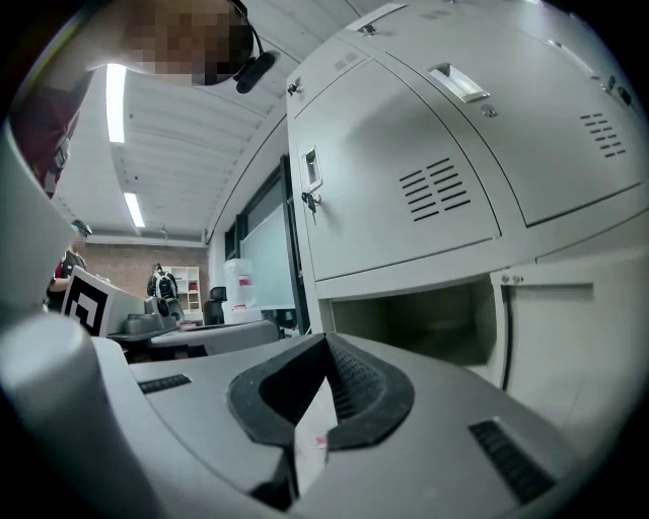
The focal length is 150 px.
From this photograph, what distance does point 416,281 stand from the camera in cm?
15.8

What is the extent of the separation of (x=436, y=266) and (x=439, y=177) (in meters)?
0.10

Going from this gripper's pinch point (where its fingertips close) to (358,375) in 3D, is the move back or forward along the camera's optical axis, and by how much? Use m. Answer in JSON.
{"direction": "back", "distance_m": 0.040}

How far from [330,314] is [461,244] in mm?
224

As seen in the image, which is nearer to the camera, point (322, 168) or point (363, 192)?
point (363, 192)

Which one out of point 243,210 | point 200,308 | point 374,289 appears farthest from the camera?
point 200,308

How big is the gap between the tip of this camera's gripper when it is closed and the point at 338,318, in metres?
0.18

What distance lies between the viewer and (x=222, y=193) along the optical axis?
8.009ft

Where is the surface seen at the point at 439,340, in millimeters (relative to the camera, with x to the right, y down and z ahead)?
(355, 261, 380)

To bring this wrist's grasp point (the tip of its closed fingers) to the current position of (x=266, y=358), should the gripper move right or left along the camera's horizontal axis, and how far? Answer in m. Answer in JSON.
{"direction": "left", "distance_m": 0.024}

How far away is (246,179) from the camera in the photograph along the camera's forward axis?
2.01 metres

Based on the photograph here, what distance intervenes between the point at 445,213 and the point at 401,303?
485mm

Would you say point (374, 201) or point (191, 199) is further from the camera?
point (191, 199)

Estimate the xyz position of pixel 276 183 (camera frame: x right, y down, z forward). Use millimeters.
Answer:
(-713, -1048, 2022)

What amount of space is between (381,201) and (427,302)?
0.47 m

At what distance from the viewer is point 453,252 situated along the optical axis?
133 millimetres

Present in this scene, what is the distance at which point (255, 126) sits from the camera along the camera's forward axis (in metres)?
1.48

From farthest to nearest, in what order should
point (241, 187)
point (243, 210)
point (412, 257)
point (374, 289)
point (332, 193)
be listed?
point (243, 210) > point (241, 187) > point (332, 193) > point (374, 289) > point (412, 257)

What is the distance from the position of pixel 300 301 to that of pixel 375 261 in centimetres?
127.3

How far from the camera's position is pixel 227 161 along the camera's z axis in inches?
73.85

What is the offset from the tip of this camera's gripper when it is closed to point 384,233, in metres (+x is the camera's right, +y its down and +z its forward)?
(0.081, -0.083, 0.080)

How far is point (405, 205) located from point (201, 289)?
476.0cm

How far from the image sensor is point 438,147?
0.447 feet

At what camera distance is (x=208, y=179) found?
2.07 m

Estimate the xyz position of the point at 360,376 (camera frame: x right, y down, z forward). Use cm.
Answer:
(1.7, 6.0, 6.5)

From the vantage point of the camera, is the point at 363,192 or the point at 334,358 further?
the point at 363,192

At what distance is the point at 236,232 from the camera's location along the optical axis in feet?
8.99
